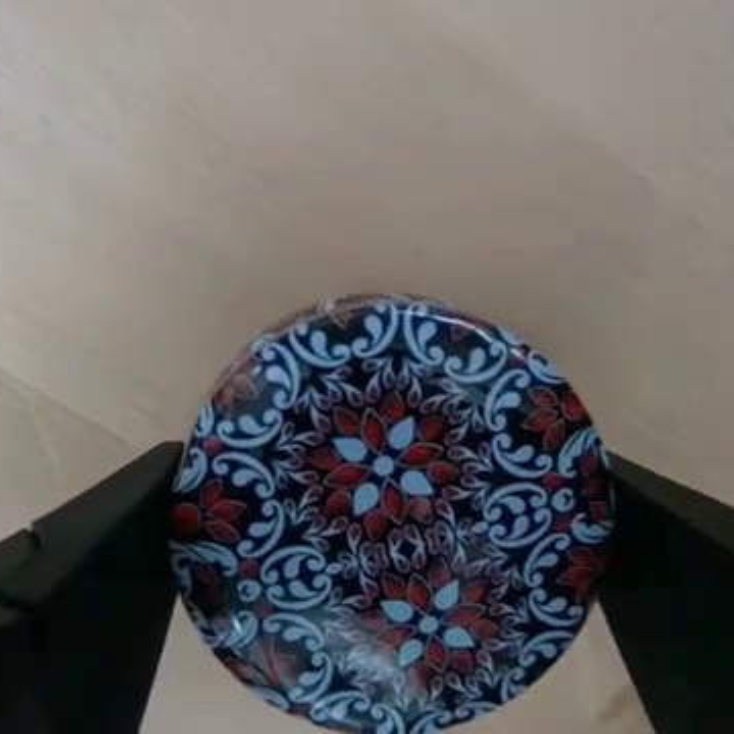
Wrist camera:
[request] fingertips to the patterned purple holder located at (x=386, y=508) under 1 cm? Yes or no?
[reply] no
